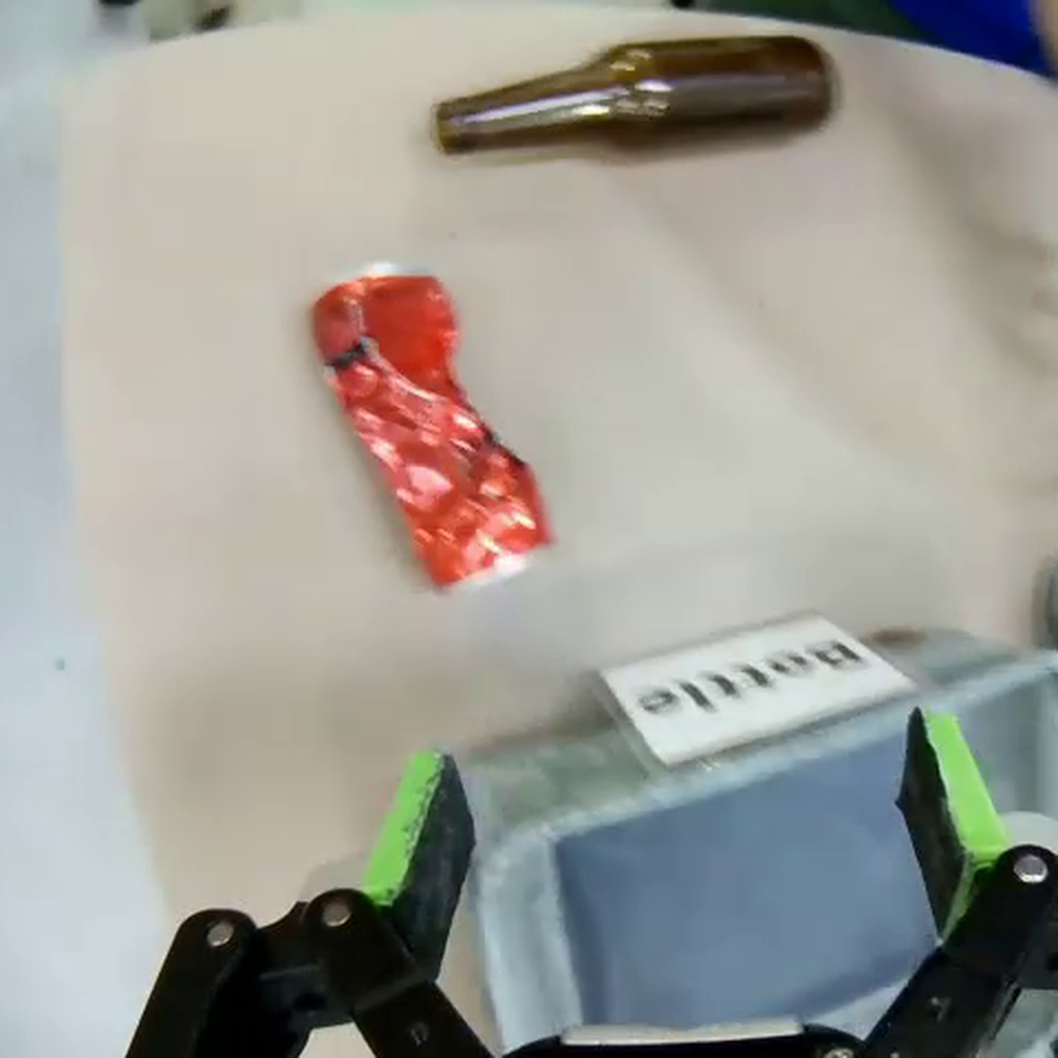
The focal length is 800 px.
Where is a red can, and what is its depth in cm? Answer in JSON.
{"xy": [433, 430], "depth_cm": 29.5}
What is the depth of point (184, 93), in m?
0.310
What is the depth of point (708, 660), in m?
0.346
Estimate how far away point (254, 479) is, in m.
0.316
